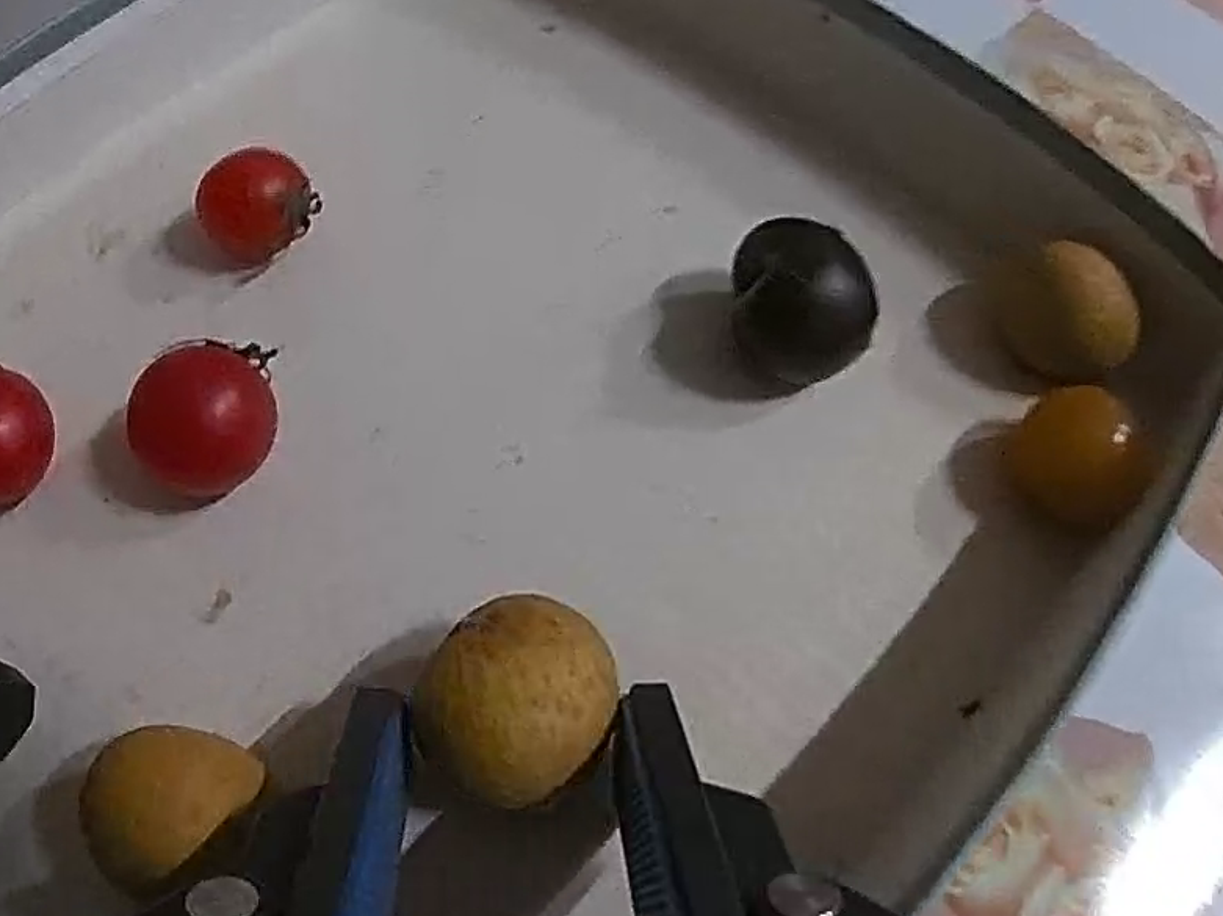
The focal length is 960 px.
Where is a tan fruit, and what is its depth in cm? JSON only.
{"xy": [512, 702], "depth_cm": 10.9}
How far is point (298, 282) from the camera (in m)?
0.170
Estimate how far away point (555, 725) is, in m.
0.109
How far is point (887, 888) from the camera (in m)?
0.105
